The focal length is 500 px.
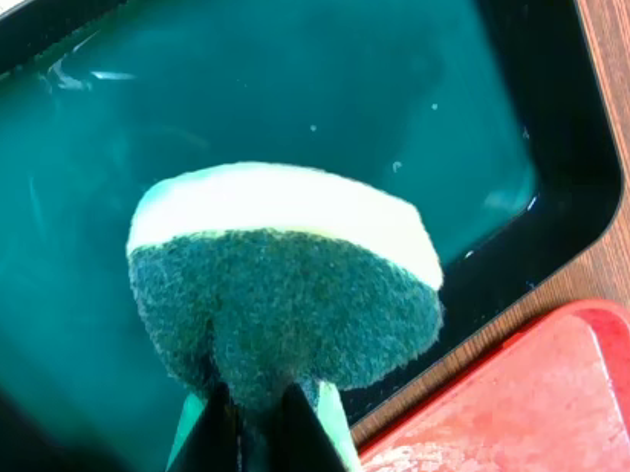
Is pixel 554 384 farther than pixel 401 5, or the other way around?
pixel 554 384

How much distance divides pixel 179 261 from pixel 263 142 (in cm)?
13.1

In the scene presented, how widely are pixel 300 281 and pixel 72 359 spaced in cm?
15.2

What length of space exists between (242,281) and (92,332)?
141mm

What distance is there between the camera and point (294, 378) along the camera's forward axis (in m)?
0.086

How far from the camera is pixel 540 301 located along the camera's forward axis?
0.933ft

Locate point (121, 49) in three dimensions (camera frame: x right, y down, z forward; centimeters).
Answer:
(-6.9, -6.7, 17.1)

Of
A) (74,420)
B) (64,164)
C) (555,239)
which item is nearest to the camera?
(64,164)

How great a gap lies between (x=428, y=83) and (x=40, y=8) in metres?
0.155

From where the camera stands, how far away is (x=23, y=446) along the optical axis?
0.180 metres

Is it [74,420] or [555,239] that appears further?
[555,239]

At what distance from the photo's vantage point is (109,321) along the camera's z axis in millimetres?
193

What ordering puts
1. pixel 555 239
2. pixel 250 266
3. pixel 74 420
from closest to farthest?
pixel 250 266 → pixel 74 420 → pixel 555 239

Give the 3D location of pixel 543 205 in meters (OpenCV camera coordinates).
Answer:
(0.109, -0.015, 0.252)

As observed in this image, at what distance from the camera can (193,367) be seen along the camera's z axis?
86 millimetres

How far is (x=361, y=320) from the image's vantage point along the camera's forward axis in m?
0.085

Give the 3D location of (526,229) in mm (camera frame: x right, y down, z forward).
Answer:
(100, -3, 248)

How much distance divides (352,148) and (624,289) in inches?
7.82

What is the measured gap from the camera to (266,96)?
0.643ft

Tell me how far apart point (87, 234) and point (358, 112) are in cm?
12.1

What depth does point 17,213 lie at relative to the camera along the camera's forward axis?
0.170 meters

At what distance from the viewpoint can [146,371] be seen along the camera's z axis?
204mm
